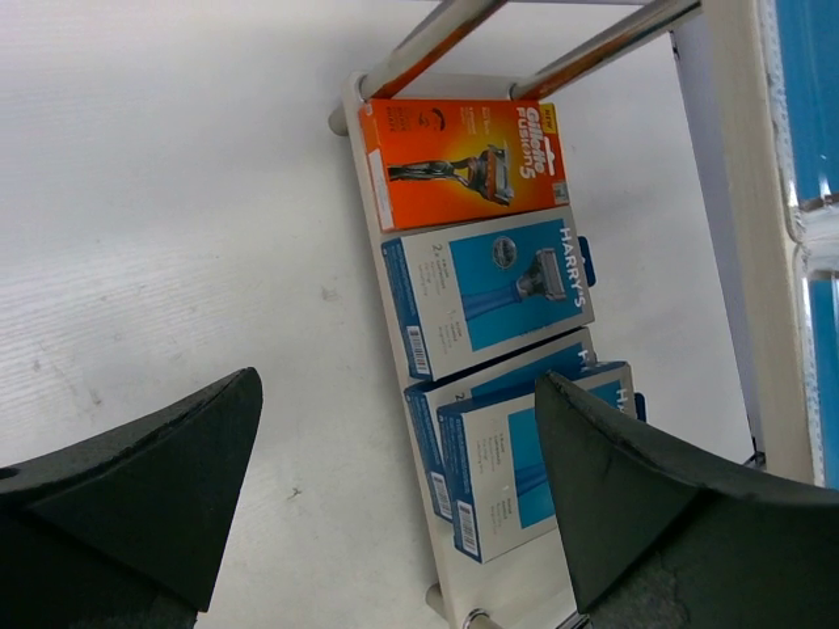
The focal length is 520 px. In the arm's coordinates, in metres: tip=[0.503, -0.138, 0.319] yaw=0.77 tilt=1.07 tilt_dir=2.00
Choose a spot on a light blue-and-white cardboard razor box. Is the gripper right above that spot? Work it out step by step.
Light blue-and-white cardboard razor box: at (569, 353)
Going straight down, the gripper lands at: (216, 368)
Error right in the picture ~ 0.287 m
Error up in the picture ~ 0.016 m
Picture right, in the arm's axes = (cos(yaw), sin(yaw)) = (cos(0.77), sin(0.77)) = (0.718, 0.696)
Picture up, in the arm's axes = (-sin(yaw), cos(yaw)) = (-0.696, 0.718)
Move = error right * picture right + error up * picture up = 0.287 * (0.718, 0.696) + 0.016 * (-0.696, 0.718) = (0.195, 0.211) m
Goal = tip + move = (0.503, -0.138) + (0.195, 0.211) = (0.698, 0.073) m
Length of the move = sqrt(0.195**2 + 0.211**2) = 0.287 m
Lined up (within 0.02 m)? 0.287 >= 0.02, so no
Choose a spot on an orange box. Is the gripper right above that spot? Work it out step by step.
Orange box: at (450, 160)
Going straight down, the gripper lands at: (216, 368)
Error right in the picture ~ 0.156 m
Error up in the picture ~ 0.170 m
Picture right, in the arm's axes = (cos(yaw), sin(yaw)) = (cos(0.77), sin(0.77)) = (0.718, 0.696)
Picture up, in the arm's axes = (-sin(yaw), cos(yaw)) = (-0.696, 0.718)
Move = error right * picture right + error up * picture up = 0.156 * (0.718, 0.696) + 0.170 * (-0.696, 0.718) = (-0.006, 0.231) m
Goal = tip + move = (0.503, -0.138) + (-0.006, 0.231) = (0.497, 0.093) m
Length of the move = sqrt((-0.006)**2 + 0.231**2) = 0.231 m
Lined up (within 0.02 m)? 0.231 >= 0.02, so no
